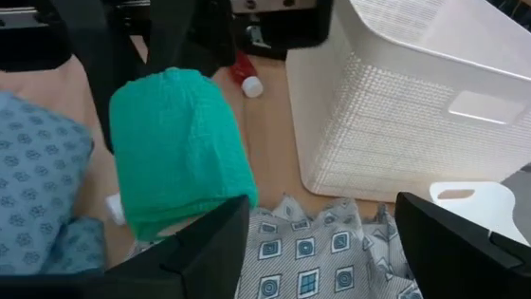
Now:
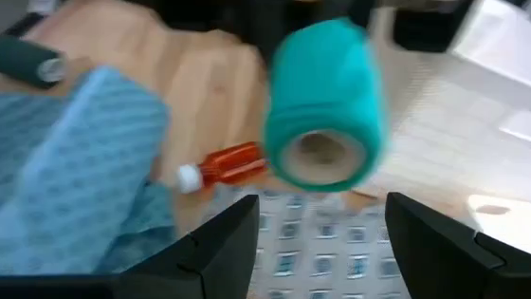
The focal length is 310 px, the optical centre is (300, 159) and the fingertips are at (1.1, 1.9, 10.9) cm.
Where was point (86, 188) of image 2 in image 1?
out of view
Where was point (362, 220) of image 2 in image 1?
[311, 230]
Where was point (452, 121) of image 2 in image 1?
[395, 109]
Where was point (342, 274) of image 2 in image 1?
[291, 295]
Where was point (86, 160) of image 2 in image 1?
out of view
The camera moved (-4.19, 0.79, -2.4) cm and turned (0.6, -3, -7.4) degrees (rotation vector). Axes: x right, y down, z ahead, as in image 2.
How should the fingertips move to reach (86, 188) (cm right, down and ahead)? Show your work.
Same point in image 1: out of view, so can't triangulate
Depth ≈ 23.4 cm
Right of the camera = (x − centre x) × depth ÷ focal length = (86 − 300) × 23.4 ÷ 310 = -16.2 cm
Down from the camera = (y − centre y) × depth ÷ focal length = (188 − 159) × 23.4 ÷ 310 = 2.2 cm
Offset = (right, down, depth) − fingertips = (-16.2, 2.2, 23.4) − (1.1, 1.9, 10.9) = (-17.3, 0.3, 12.5) cm
If I closed now, would that point be between the fingertips? no
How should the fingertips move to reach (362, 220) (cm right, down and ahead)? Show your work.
Same point in image 1: (311, 230)
Lens distortion: small
Without the rotation = (311, 230) rotated by (-0.6, 3, 7.4) degrees = (318, 235)
Disparity in x = 318 − 362 = -44 px
Pixels from centre = 318 − 300 = 18 px
Depth = (focal length × move right − pixels from centre × move ahead) ÷ disparity = (310 × (-4.19) − 18 × (-2.4)) ÷ (-44) = (-1298.9 − (-43.2)) ÷ (-44) = -1255.7 ÷ (-44) = 28.5 cm
Right of the camera = (x − centre x) × depth ÷ focal length = (362 − 300) × 28.5 ÷ 310 = 5.7 cm
Down from the camera = (y − centre y) × depth ÷ focal length = (220 − 159) × 28.5 ÷ 310 = 5.6 cm
Offset = (right, down, depth) − fingertips = (5.7, 5.6, 28.5) − (1.1, 1.9, 10.9) = (4.6, 3.7, 17.6) cm
If I closed now, would that point be between the fingertips? no
